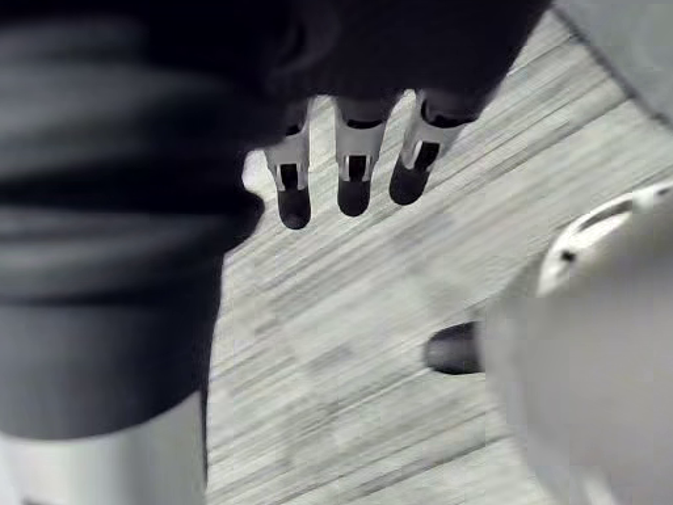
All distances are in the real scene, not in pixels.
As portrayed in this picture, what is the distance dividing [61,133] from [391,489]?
664 millimetres

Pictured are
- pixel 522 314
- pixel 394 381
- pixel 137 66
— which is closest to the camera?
pixel 137 66

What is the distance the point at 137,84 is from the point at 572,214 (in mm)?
644

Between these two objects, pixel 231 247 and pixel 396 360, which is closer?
pixel 231 247

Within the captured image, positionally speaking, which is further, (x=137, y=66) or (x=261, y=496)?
(x=261, y=496)

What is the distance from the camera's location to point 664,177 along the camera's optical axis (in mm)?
563

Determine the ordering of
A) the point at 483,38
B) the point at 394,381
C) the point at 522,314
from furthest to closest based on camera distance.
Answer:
the point at 394,381 > the point at 522,314 > the point at 483,38

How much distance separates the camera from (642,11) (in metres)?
0.47

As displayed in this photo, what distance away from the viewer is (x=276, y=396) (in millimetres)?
657

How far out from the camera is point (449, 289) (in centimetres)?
61.3

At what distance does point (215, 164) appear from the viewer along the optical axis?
0.06m

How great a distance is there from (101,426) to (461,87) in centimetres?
8.8

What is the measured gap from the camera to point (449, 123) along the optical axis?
129 millimetres

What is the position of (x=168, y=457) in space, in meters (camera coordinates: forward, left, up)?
(0.064, 0.029, -0.036)

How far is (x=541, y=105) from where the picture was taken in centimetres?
62.5

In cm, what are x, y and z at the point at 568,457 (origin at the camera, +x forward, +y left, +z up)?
(14.9, -8.7, -7.7)

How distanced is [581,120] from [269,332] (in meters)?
0.57

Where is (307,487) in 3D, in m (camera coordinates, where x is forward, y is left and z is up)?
(0.615, 0.047, -0.387)

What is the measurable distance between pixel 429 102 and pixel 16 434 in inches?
4.75

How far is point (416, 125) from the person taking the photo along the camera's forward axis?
136mm

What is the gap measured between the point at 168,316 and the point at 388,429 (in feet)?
2.00

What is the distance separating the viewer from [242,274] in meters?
0.71

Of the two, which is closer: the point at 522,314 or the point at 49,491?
the point at 49,491
